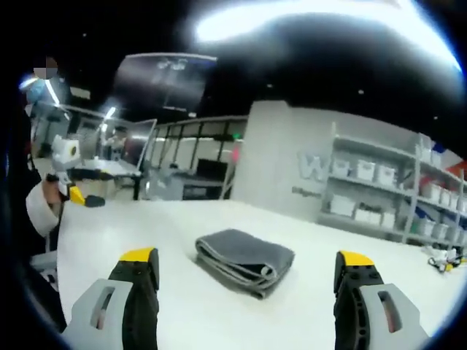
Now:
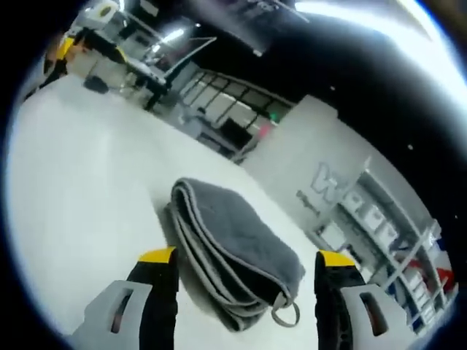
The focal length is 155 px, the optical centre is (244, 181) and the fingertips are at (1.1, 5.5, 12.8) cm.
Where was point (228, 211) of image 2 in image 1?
[232, 242]
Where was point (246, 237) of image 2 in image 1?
[247, 250]
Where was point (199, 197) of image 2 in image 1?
[212, 244]
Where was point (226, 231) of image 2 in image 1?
[235, 252]
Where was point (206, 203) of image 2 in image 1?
[217, 245]
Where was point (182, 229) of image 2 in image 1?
[211, 262]
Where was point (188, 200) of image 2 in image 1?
[207, 248]
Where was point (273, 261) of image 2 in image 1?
[265, 254]
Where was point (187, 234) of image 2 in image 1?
[215, 263]
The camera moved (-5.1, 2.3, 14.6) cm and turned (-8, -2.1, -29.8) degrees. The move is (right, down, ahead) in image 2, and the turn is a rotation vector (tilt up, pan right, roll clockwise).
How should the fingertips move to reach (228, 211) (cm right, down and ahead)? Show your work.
In image 1: (232, 242)
Lens distortion: too large to triangulate
Estimated depth ≈ 20.0 cm
Right of the camera = (x − centre x) × depth ÷ focal length = (228 − 244) × 20.0 ÷ 155 = -2.1 cm
Down from the camera = (y − centre y) × depth ÷ focal length = (211 − 181) × 20.0 ÷ 155 = 3.9 cm
From the fingertips = (right, down, depth) − fingertips = (-2.1, 3.9, 20.0) − (1.1, 5.5, 12.8) = (-3.2, -1.6, 7.2) cm
Would closing now pinch that exact spot? no
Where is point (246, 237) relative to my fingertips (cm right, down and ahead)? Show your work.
In image 1: (247, 250)
Lens distortion: too large to triangulate
Estimated depth ≈ 17.9 cm
Right of the camera ≈ 0.3 cm
Down from the camera ≈ 6.7 cm
From the fingertips = (right, down, depth) − fingertips = (0.3, 6.7, 17.9) − (1.1, 5.5, 12.8) = (-0.8, 1.2, 5.1) cm
Would closing now pinch that exact spot? no
